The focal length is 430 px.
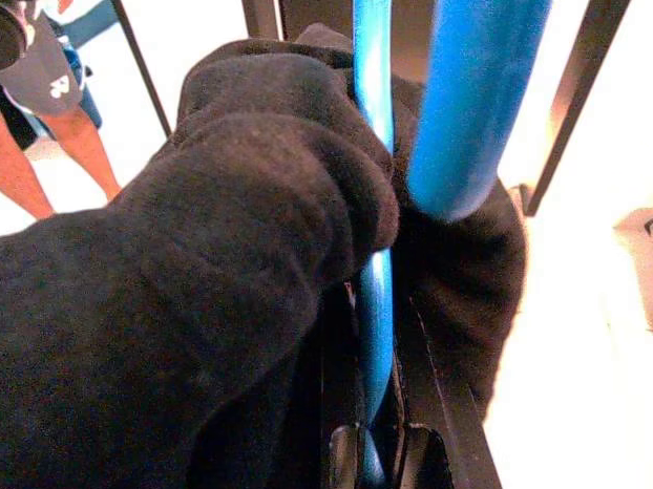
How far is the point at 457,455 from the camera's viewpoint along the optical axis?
0.062 metres

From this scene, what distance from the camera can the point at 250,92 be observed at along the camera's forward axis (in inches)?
3.44

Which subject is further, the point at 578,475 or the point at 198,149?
the point at 578,475

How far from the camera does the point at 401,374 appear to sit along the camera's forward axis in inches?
2.85

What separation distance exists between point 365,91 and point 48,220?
0.188 ft

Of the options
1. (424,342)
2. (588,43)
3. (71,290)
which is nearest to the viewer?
(71,290)

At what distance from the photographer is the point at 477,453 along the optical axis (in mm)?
62

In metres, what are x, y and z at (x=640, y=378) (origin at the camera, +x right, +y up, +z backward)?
(0.642, -0.273, -0.871)

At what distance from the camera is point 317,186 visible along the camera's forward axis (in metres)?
0.062

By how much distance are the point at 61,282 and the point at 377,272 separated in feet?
0.153

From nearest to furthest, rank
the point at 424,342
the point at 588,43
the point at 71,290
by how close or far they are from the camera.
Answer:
the point at 71,290 < the point at 424,342 < the point at 588,43

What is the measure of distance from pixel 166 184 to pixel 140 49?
85.2 cm

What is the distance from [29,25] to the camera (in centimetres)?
31.3

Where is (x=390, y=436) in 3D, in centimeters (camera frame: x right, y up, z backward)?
(1.1, -3.1, -7.0)

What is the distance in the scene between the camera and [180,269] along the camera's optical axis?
5.6 centimetres

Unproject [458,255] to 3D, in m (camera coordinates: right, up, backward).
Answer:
(0.028, -0.002, -0.088)

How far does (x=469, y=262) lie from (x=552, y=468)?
0.901 m

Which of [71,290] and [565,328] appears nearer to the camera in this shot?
[71,290]

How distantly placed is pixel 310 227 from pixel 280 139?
0.048 ft

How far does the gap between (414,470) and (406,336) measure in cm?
2.2

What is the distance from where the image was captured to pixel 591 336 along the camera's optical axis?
0.943m

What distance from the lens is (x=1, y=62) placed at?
1.004 ft

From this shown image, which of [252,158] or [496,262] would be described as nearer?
[252,158]
